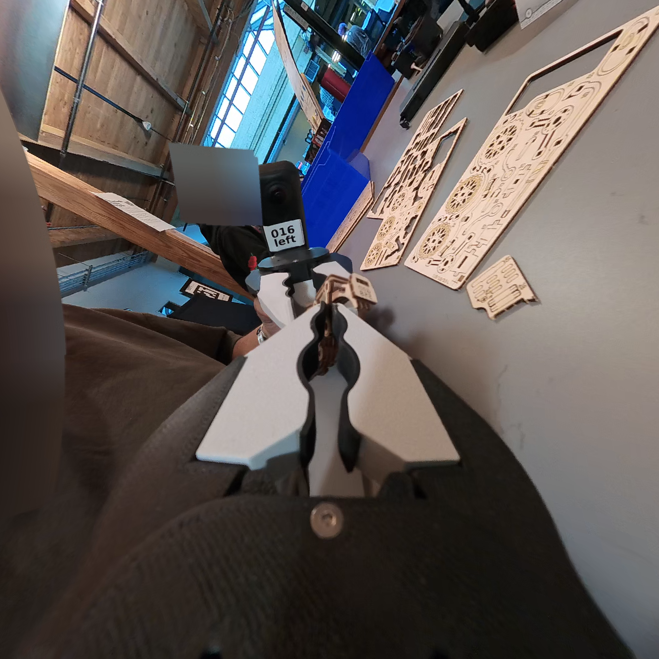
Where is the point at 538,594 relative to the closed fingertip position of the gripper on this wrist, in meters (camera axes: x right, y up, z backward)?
(0.032, -0.054, 0.111)

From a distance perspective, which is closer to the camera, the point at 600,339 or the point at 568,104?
the point at 600,339

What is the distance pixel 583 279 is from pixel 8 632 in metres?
0.31

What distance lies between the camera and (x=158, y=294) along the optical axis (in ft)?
15.67

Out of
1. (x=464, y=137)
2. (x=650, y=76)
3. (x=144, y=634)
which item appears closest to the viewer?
(x=144, y=634)

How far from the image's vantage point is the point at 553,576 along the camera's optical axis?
4.7 centimetres

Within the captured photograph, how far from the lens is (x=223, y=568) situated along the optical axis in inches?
1.74

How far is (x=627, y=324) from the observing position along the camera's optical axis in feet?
0.32

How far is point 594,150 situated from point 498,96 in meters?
0.16

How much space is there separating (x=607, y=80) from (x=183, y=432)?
0.26 meters

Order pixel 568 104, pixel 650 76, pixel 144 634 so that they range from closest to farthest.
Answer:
pixel 144 634
pixel 650 76
pixel 568 104

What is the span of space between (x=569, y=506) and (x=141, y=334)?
0.40 metres

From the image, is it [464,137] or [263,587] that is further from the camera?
[464,137]

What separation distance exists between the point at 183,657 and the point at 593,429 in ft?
0.40

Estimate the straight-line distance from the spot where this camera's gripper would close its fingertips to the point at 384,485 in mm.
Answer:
106

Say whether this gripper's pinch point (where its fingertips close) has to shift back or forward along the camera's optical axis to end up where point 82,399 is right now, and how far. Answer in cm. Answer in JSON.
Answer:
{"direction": "forward", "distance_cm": 8.0}

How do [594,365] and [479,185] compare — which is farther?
[479,185]

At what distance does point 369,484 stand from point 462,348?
103 millimetres

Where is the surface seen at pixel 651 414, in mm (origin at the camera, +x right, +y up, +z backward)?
(96, -25, -83)

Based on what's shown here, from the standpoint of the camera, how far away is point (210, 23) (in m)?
4.38

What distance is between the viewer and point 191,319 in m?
1.23

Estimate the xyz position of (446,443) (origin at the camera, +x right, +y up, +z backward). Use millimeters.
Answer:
(29, -28, -68)

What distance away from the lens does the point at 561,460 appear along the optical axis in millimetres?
97

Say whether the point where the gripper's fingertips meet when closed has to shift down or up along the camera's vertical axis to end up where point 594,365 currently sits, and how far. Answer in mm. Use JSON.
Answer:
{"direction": "down", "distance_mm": 27}

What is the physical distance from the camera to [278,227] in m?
0.28

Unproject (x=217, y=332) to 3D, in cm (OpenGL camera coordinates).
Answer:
(-18.3, -0.5, -45.0)

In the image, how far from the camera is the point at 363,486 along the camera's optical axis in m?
0.18
